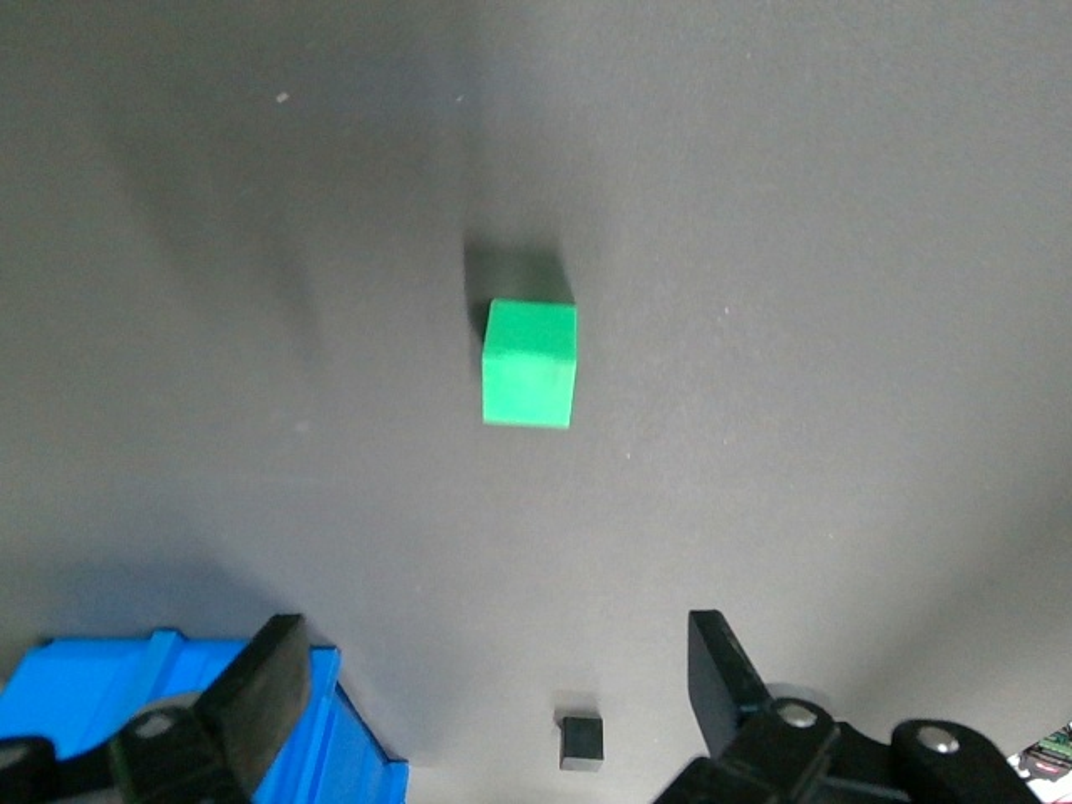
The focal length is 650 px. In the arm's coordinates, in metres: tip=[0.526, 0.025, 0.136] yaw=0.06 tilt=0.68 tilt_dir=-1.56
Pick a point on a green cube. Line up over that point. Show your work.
Green cube: at (530, 342)
Where the gripper would land: (522, 373)
Gap right in the picture ≈ 0.002 m
Gap up in the picture ≈ 0.008 m
Picture right, in the arm's axes = (cos(yaw), sin(yaw)) = (cos(0.06), sin(0.06)) = (0.998, 0.060)
Picture up, in the arm's axes = (-sin(yaw), cos(yaw)) = (-0.060, 0.998)
Move = gap right × picture right + gap up × picture up = 0.002 × (0.998, 0.060) + 0.008 × (-0.060, 0.998) = (0.002, 0.008) m
Target = tip + move = (0.526, 0.025) + (0.002, 0.008) = (0.528, 0.033) m
Length of the move = √(0.002² + 0.008²) = 0.008 m
Lined up already (within 0.02 m)? 0.008 < 0.02, so yes
